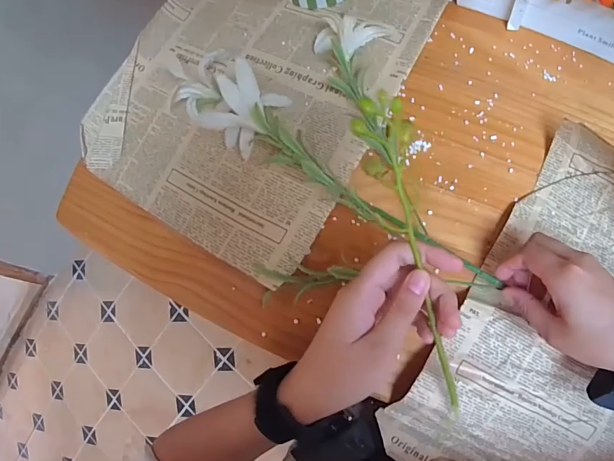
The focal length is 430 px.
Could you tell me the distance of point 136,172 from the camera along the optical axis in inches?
18.96

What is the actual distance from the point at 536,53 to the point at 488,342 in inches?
13.05

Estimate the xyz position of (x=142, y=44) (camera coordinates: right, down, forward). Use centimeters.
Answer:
(-23.2, -24.1, 51.0)

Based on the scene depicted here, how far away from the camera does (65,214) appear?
500mm

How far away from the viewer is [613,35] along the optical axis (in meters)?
0.350

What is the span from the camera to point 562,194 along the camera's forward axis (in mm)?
370

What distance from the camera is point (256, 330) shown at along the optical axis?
41.1 centimetres

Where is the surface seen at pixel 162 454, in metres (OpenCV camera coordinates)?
(-0.151, 0.220, 0.365)

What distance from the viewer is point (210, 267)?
42.4 cm

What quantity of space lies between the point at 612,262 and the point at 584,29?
26.7 centimetres

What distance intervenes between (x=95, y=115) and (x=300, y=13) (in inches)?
11.44

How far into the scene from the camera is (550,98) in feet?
1.302

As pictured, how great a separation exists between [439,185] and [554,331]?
184 millimetres

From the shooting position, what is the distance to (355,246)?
0.398 metres

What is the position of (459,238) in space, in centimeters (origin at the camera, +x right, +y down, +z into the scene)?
(14.4, 0.9, 39.1)

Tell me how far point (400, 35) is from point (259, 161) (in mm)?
215

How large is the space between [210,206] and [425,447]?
34.2cm

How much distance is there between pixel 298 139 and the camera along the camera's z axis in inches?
17.18
